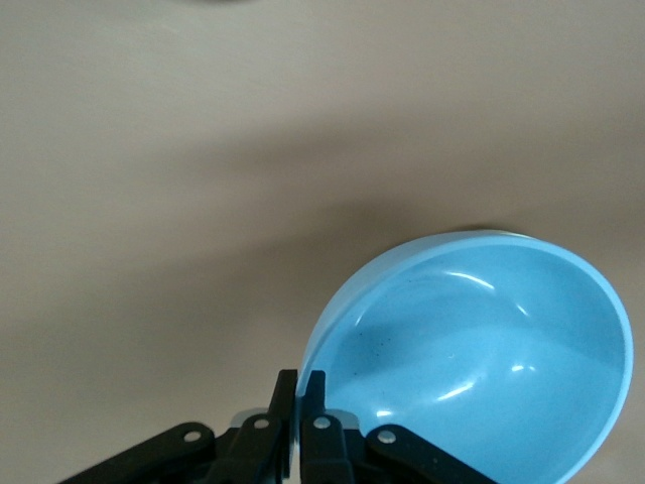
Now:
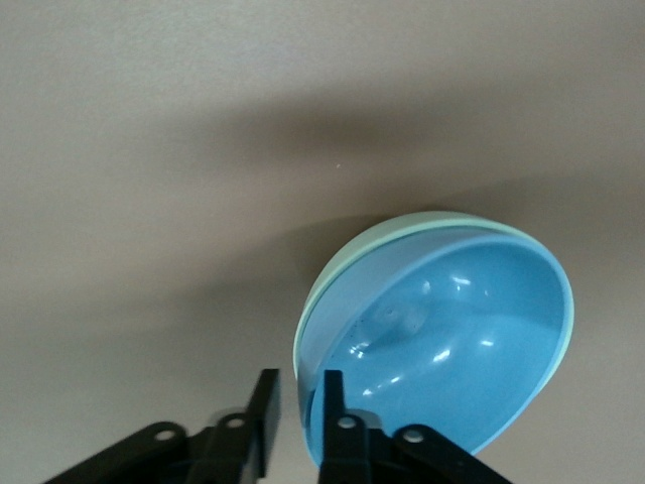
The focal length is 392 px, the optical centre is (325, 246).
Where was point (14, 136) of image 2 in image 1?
[248, 196]
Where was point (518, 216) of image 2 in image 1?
[525, 231]
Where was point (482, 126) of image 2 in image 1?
[504, 181]
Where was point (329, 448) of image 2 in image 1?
on the gripper
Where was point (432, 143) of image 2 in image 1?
[477, 192]
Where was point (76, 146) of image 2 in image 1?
[280, 200]
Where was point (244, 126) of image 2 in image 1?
[374, 186]
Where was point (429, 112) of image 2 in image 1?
[476, 175]
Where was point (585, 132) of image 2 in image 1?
[561, 182]
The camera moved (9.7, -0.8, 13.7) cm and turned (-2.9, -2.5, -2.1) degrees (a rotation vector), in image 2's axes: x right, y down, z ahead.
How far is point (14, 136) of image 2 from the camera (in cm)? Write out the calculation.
Same point in image 1: (248, 196)
Lens distortion: small
Corrected for the turn = (248, 196) rotated by (2.9, 2.5, 2.1) degrees = (267, 174)
Disparity in x = 267 - 14 = 253 px
Pixels from centre = 267 - 325 = -58 px
Depth = (focal length * move right - pixels from centre * move ahead) / disparity = (392 * 9.7 - (-58) * 13.7) / 253 = (3802.4 - (-794.6)) / 253 = 4597 / 253 = 18.2 cm
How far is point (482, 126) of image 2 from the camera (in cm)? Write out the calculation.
Same point in image 1: (504, 181)
Lens distortion: small
Corrected for the turn = (504, 181) rotated by (2.9, 2.5, 2.1) degrees = (530, 166)
Disparity in x = 530 - 482 = 48 px
Pixels from centre = 530 - 325 = 205 px
Depth = (focal length * move right - pixels from centre * move ahead) / disparity = (392 * 9.7 - 205 * 13.7) / 48 = (3802.4 - 2808.5) / 48 = 993.9 / 48 = 20.7 cm
